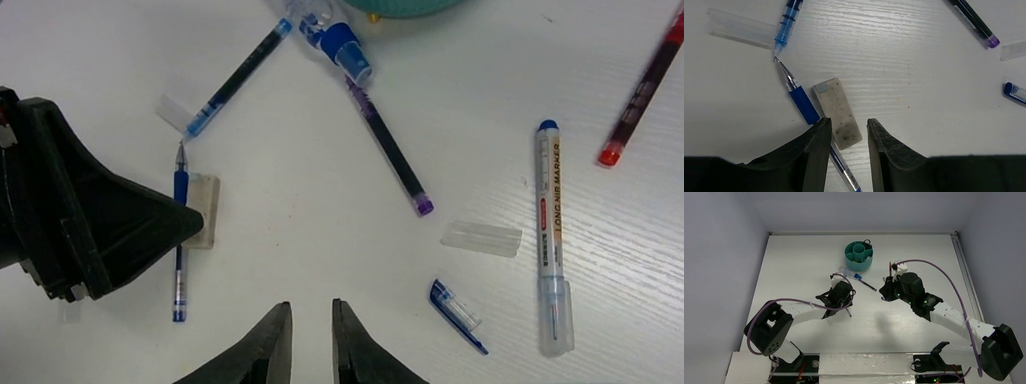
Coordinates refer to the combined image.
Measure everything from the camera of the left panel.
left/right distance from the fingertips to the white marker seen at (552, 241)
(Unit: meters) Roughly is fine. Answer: 0.13 meters to the right, more or less.
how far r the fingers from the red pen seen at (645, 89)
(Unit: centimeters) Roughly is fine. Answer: 23 centimeters, roughly.
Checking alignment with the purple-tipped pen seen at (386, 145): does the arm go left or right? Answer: Right, no doubt.
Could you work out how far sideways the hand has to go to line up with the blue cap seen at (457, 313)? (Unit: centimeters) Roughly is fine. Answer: Around 8 centimeters to the right.
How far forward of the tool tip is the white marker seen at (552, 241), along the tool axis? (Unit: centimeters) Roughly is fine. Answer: Roughly 8 centimeters.
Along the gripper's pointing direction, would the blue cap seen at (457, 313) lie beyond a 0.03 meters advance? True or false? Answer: true
